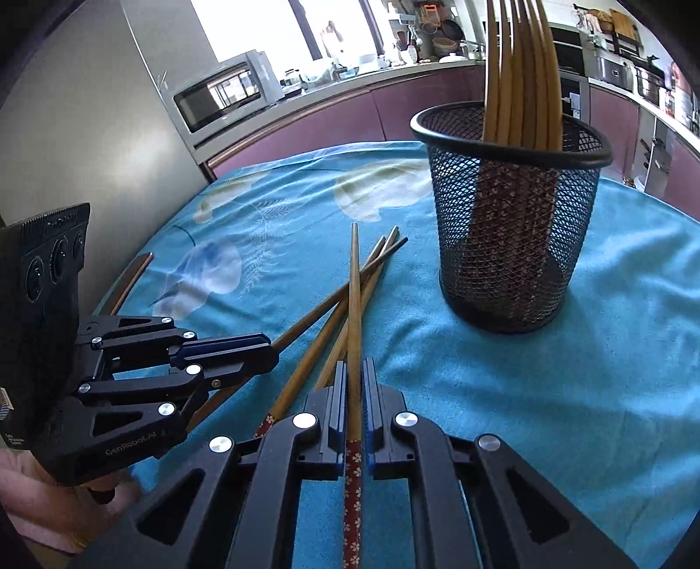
The distance from the camera to the microwave at (x=223, y=94) is 62.7cm.
The camera is separated from the red floral handle at (x=353, y=481) by 9.3cm.
The microwave at (x=223, y=94) and the plain dark chopstick at (x=315, y=313) sit about 94.4cm from each other.
Of the two, the plain dark chopstick at (x=315, y=313) and the spot at (x=353, y=393), the farther is the plain dark chopstick at (x=315, y=313).
From where the picture was taken, the spot at (x=448, y=231) is about 11.7cm away.
